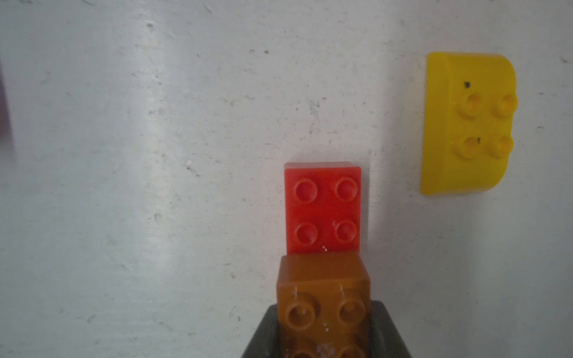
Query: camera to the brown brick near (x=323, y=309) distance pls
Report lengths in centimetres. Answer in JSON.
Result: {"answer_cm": 8.1}
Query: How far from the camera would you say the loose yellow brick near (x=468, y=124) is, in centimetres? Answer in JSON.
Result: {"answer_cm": 10.0}
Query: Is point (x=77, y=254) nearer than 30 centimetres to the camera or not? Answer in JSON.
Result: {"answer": true}
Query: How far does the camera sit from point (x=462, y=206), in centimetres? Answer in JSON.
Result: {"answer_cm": 12.9}
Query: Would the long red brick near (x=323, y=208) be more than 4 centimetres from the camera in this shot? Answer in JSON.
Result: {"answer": true}
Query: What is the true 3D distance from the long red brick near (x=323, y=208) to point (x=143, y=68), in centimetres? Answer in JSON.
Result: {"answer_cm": 9.2}
